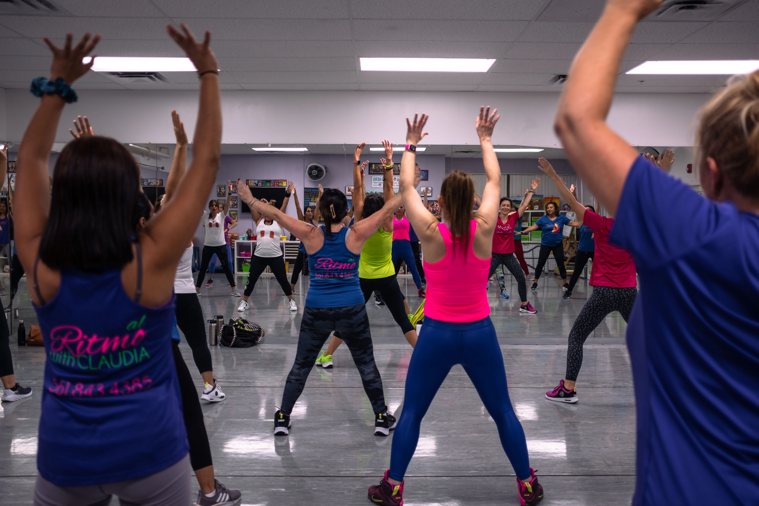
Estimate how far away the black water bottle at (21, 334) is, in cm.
607.0
